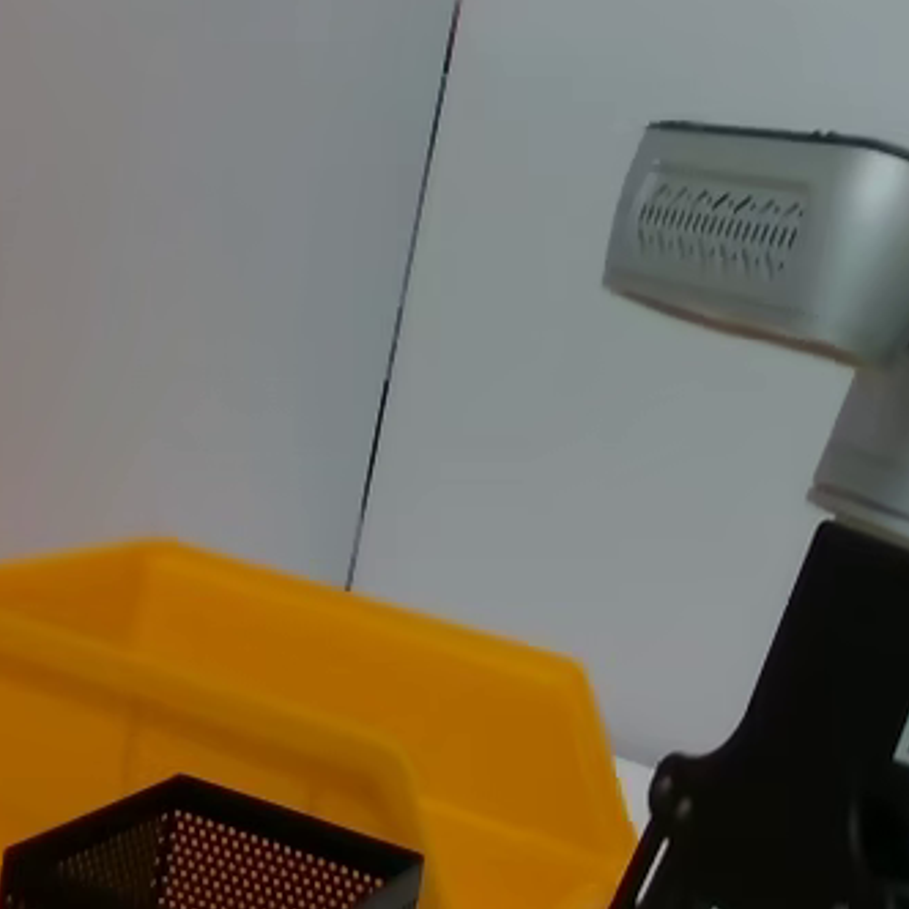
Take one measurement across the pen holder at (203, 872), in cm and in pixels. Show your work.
Real size ~ 9.8 cm
Opposite edges: (1, 863), (423, 863)
Size in the image = 423 - 1 = 422 px
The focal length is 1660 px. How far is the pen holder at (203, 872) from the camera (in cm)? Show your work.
Depth = focal length * real size / size in the image = 1660 * 9.8 / 422 = 38.5 cm
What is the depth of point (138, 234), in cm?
71.5
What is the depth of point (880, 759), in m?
0.409
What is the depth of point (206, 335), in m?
0.776
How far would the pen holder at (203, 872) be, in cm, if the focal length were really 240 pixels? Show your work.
Depth = focal length * real size / size in the image = 240 * 9.8 / 422 = 5.6 cm
